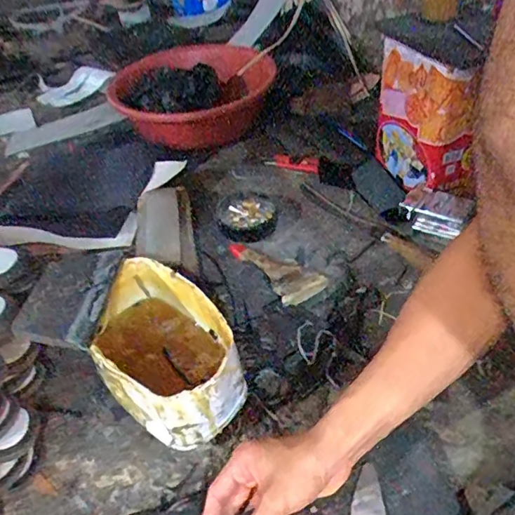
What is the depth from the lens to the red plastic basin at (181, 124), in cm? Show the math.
Edge pixels: (106, 91), (267, 91)
Actual size parallel to the image plane ≈ 34.0 cm
Size in the image = 267 − 106 = 161 px
Focal length ≈ 500 px
Distance from the camera = focal length × actual size ÷ size in the image = 500 × 34.0 ÷ 161 = 105.6 cm
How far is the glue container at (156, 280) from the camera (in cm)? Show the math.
Edge pixels: (113, 283), (240, 410)
Actual size parallel to the image plane ≈ 20.1 cm
Size in the image = √((240 − 113)² + (410 − 283)²) = 180 px
Distance from the camera = focal length × actual size ÷ size in the image = 500 × 20.1 ÷ 180 = 55.8 cm
